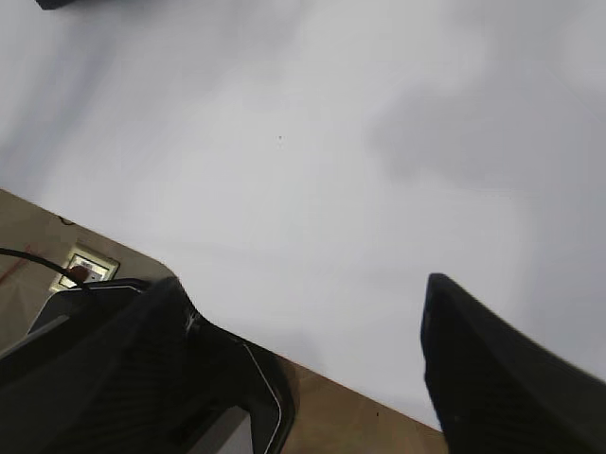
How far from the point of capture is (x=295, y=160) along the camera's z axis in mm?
382

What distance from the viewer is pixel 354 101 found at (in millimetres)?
391

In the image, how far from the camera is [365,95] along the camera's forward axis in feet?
1.287

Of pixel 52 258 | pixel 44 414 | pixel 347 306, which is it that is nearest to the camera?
pixel 44 414

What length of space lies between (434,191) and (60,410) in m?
0.341

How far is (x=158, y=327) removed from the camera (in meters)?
0.100

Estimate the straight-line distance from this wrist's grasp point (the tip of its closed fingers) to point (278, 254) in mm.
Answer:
246

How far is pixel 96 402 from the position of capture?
73mm

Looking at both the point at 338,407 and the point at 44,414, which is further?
the point at 338,407

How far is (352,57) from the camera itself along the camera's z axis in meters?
0.400

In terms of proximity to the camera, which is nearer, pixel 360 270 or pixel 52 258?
pixel 360 270

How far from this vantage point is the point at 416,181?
0.376 meters

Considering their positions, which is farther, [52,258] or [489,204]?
[52,258]

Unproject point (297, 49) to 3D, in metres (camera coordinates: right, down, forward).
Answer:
(-0.006, -0.138, 0.403)

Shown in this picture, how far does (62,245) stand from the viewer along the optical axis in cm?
108.7

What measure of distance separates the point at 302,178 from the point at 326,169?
0.068 feet

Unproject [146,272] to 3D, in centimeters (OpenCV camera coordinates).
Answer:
(-35.7, 14.3, 104.7)

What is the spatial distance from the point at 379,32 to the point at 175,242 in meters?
0.248

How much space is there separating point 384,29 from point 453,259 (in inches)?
8.06

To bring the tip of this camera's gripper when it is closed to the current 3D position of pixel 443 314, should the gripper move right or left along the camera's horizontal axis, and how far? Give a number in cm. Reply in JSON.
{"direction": "right", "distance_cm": 3.2}

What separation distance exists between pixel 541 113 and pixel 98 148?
36.6 centimetres

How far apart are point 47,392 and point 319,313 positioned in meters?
0.295

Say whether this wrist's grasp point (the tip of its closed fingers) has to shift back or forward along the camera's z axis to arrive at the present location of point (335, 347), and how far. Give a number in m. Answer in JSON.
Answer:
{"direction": "forward", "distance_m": 0.229}

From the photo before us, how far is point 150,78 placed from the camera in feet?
1.312

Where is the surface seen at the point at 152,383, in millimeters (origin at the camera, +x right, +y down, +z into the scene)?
(-32, 37, 98)

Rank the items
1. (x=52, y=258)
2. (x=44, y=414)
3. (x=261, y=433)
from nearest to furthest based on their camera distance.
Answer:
(x=44, y=414) → (x=261, y=433) → (x=52, y=258)

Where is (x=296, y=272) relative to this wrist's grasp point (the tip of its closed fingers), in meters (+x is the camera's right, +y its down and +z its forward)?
(-0.005, 0.024, 0.242)
